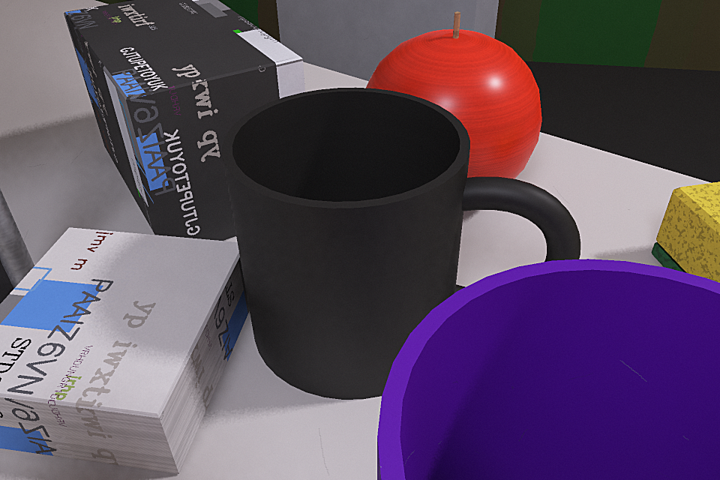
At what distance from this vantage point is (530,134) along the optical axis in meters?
0.26

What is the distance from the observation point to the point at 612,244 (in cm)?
26.4

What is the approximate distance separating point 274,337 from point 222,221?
85 mm

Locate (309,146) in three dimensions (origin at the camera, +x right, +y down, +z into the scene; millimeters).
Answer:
(-18, -34, 220)

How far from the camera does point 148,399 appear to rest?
0.551 feet

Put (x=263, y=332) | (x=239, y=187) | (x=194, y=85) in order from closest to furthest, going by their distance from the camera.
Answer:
(x=239, y=187) → (x=263, y=332) → (x=194, y=85)

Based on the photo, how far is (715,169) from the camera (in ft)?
6.90

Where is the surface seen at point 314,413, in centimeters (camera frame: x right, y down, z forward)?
(-1.5, 5.6, 19.7)

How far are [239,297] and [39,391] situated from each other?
0.07 metres

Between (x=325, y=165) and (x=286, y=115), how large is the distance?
0.03 meters

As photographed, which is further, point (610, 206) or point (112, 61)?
point (610, 206)

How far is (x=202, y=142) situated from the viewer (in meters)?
0.24

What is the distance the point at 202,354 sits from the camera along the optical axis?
190 mm

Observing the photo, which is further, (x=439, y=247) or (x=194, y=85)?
(x=194, y=85)

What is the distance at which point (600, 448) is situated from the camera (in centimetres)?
13.6

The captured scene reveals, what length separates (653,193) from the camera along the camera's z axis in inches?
11.60

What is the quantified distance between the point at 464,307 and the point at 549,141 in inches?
10.21
